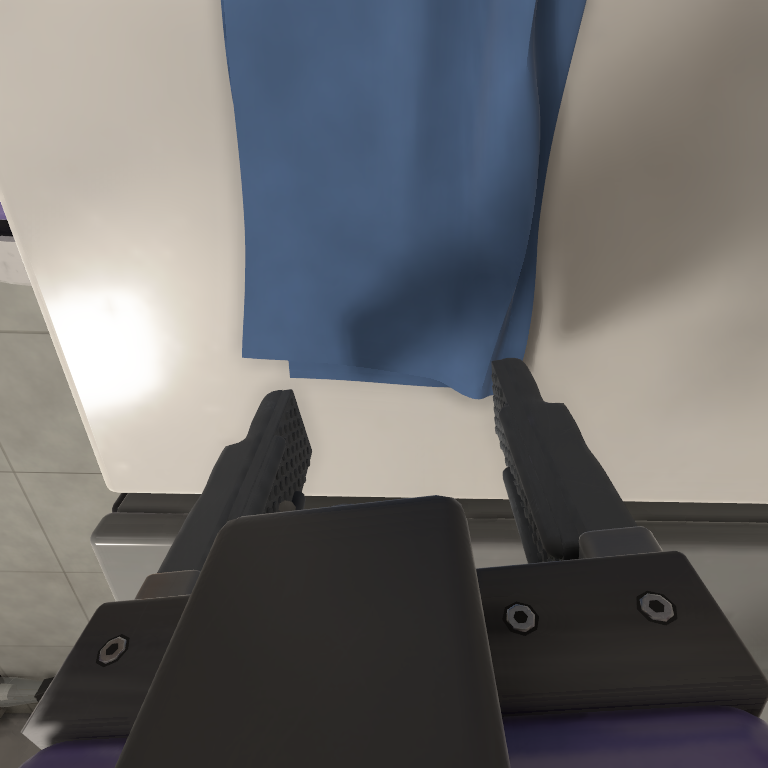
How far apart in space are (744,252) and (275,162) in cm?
17.0

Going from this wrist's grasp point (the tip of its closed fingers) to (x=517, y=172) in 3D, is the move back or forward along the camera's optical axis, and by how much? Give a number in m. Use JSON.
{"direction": "back", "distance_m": 0.021}

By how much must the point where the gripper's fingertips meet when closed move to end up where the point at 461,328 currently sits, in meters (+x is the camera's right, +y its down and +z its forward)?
(0.026, -0.030, 0.016)

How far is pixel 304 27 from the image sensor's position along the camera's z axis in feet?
0.424

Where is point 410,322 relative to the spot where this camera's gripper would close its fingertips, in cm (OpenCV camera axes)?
(0.6, -3.3, 1.8)

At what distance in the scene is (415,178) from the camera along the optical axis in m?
0.148

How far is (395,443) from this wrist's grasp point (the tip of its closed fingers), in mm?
54

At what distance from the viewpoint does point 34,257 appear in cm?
16.4

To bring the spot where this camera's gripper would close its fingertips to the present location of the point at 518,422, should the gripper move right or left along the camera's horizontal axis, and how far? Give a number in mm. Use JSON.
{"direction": "right", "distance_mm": 30}

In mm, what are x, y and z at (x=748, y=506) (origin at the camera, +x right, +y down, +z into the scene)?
(223, 75, 275)

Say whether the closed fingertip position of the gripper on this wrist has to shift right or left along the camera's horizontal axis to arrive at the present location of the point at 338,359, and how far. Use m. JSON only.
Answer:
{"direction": "left", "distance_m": 0.023}

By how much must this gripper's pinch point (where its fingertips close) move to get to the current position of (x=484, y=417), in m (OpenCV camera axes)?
(0.041, 0.006, 0.044)

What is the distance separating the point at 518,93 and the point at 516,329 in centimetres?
7.6

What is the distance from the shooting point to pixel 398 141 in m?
0.142

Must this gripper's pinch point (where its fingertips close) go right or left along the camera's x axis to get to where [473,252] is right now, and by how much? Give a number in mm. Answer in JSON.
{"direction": "right", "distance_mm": 27}

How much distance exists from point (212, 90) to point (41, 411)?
138.9 centimetres

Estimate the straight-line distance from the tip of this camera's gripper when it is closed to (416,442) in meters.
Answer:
0.055

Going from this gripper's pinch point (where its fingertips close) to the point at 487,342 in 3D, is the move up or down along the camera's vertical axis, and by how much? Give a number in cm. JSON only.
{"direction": "up", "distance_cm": 2.4}

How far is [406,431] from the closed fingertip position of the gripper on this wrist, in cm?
4.9

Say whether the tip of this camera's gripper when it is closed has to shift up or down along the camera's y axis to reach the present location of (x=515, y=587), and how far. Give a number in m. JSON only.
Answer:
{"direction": "down", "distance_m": 0.021}
